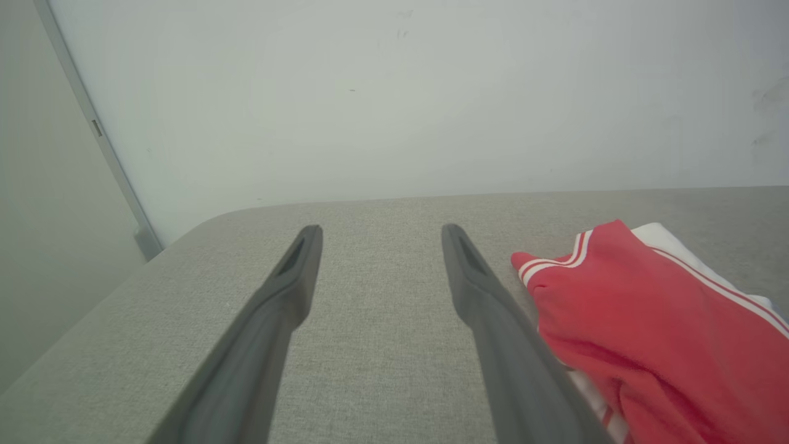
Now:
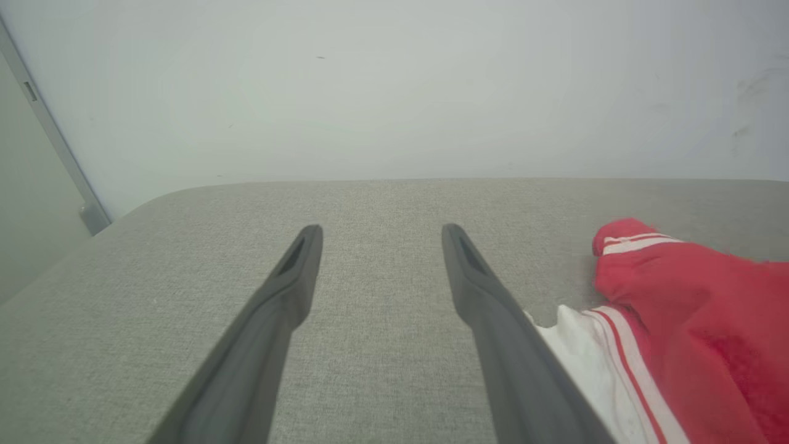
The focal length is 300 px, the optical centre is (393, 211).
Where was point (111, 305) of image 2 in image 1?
[190, 309]
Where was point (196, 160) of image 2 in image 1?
[240, 185]
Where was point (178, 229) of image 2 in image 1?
[237, 245]
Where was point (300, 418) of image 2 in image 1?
[364, 395]
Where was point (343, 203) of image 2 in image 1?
[380, 219]
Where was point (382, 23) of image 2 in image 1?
[407, 57]
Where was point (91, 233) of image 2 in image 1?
[145, 254]
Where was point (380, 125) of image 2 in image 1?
[407, 148]
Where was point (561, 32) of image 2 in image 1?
[574, 56]
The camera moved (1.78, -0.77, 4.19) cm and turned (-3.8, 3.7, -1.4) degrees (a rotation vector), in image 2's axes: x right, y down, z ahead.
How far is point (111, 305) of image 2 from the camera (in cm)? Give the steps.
Same point in image 1: (190, 309)
Lens distortion: too large to triangulate
Estimated depth: about 25.4 cm
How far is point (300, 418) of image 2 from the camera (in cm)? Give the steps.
Same point in image 1: (364, 395)
Lens distortion: small
Without the rotation = (364, 395) rotated by (3.8, -3.7, 1.4) degrees = (342, 369)
Disparity in y = 369 - 418 = -49 px
Pixels from centre = 369 - 211 = 158 px
Depth = (focal length * move down - pixels from centre * move ahead) / disparity = (300 * (-0.77) - 158 * 4.19) / (-49) = (-231 - 662.02) / (-49) = -893.02 / (-49) = 18.2 cm
